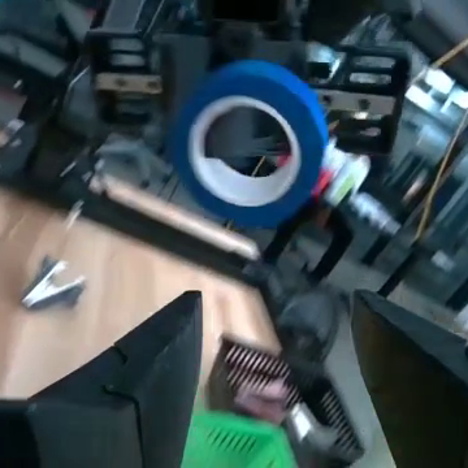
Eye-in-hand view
(1) How far from the tips of my gripper is the roll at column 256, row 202, in centimeters? A rough figure will do. Just the number.
Solution: 6
(2) how far sideways is the green basket at column 230, row 441 from the tool tip
(in centimeters) A rough figure will do.
Solution: left 2
(3) vertical distance from gripper axis to the green basket at column 230, row 441 (end-effector frame), in centimeters? A rough figure will do.
Solution: down 22
